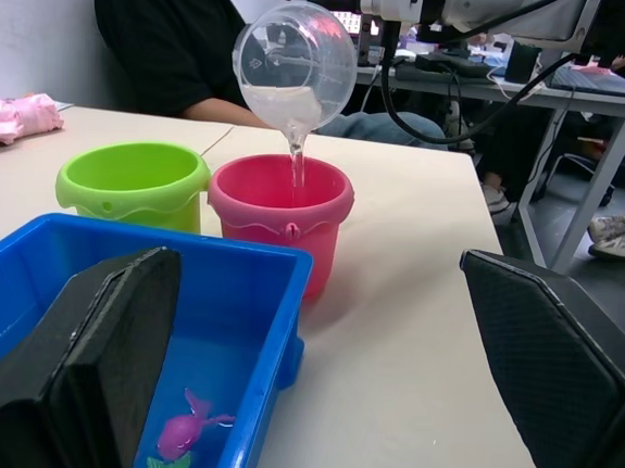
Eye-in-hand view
Quick check: how far is the surface at (95, 348) from the surface at (527, 390)? Answer in inches. Format: JSON
Answer:
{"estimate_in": 2.8}
How far does the surface at (32, 252) lie from the point of view of this shot? Answer in inches. Format: JSON
Answer:
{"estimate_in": 10.8}
Which is the more distant of the surface at (287, 219) and the surface at (576, 340)? Format: JSON
Answer:
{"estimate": "surface at (287, 219)"}
Say how far the surface at (492, 338) is from the surface at (287, 219). Answer in inches. Format: JSON
Answer:
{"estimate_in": 8.6}
whats closer to the camera the surface at (95, 348) or the surface at (421, 302)
Format: JSON
Answer:
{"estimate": "surface at (95, 348)"}
Is the surface at (527, 390) less than 2.2 inches out from the lens? Format: JSON
Answer:
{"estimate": false}
Give me the depth of the surface at (492, 338). Answer in inches. Format: JSON
Answer:
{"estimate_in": 3.4}
How far is the surface at (576, 340) away from the surface at (421, 302)? Answer in inches. Format: JSON
Answer:
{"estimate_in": 12.3}
